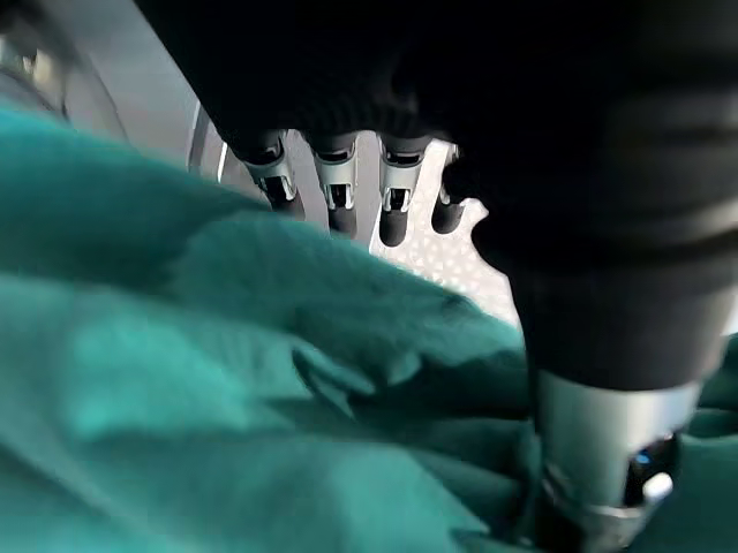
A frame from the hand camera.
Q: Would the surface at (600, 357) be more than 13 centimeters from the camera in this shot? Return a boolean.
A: False
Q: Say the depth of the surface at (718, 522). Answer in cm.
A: 8.5 centimeters.
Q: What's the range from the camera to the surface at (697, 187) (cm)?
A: 4.6 centimeters.
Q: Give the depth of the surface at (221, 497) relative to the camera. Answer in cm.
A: 8.6 centimeters.
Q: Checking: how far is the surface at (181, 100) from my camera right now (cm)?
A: 26.4 centimeters.
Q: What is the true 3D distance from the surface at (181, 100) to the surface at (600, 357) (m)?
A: 0.312 meters.
